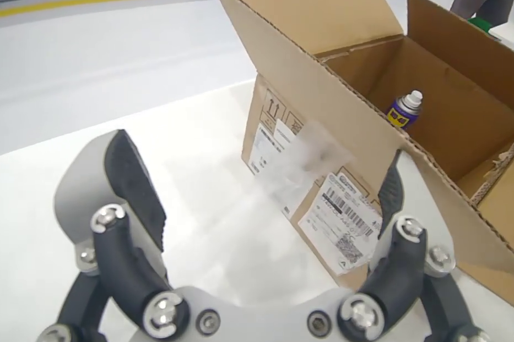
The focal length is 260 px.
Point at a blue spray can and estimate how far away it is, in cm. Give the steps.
Position in the image: (402, 110)
Edges: (397, 99), (416, 118)
Size in the image = sqrt((416 - 397)**2 + (118 - 99)**2) = 27 px
Physical size ~ 4.1 cm
Depth = focal length * physical size / size in the image = 260 * 4.1 / 27 = 39.5 cm
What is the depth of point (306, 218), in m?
0.31
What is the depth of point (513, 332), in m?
0.31
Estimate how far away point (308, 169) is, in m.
0.28
